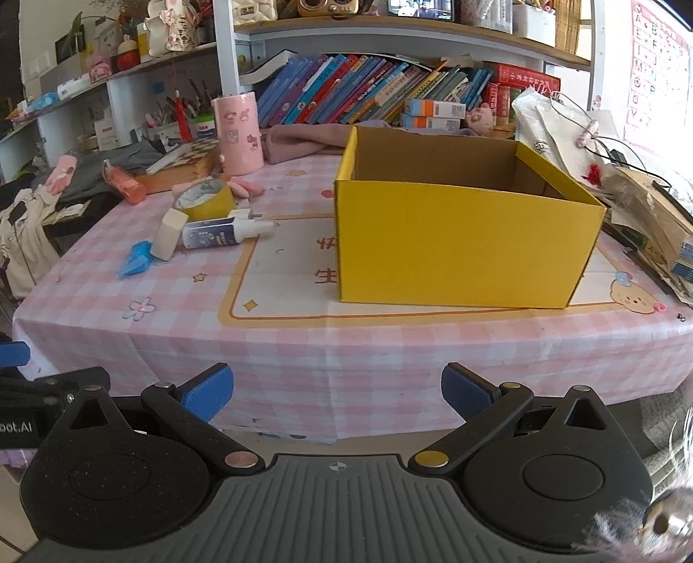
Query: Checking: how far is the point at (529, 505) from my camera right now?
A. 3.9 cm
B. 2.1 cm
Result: A
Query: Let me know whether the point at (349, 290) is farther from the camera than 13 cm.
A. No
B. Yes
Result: B
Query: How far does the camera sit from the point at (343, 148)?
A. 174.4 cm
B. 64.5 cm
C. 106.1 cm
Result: B
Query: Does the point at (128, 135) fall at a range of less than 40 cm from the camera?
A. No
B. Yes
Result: A
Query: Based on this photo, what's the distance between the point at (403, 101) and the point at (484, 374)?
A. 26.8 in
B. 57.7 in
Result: A
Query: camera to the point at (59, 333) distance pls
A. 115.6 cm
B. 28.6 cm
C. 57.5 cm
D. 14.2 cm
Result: B
